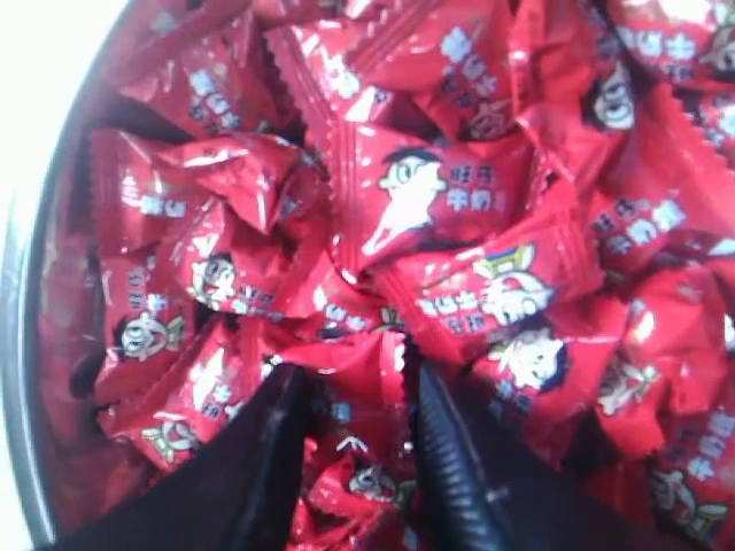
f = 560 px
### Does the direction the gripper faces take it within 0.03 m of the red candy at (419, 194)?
No

